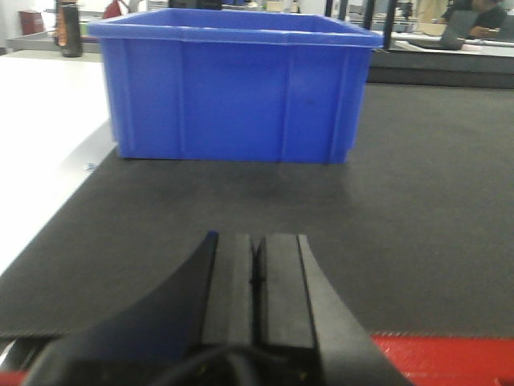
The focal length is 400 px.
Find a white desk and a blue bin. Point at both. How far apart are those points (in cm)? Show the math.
White desk: at (40, 137), depth ≈ 63.7 cm
Blue bin: at (234, 89), depth ≈ 49.2 cm
Difference in the image plane ≈ 31.6 cm
Depth difference = 63.7 - 49.2 = 14.5 cm
Straight-line distance = √(difference in the image plane² + depth difference²) = √(31.6² + 14.5²) = 34.8 cm
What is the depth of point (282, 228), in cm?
39.4
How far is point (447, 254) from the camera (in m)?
0.366
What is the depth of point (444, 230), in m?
0.404
